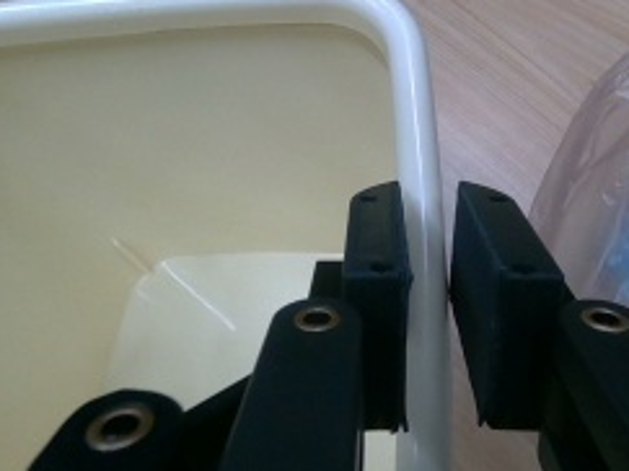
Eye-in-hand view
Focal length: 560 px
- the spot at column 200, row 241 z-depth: 0.28m.
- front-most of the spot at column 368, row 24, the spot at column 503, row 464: The spot at column 368, row 24.
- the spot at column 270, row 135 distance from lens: 0.21m.
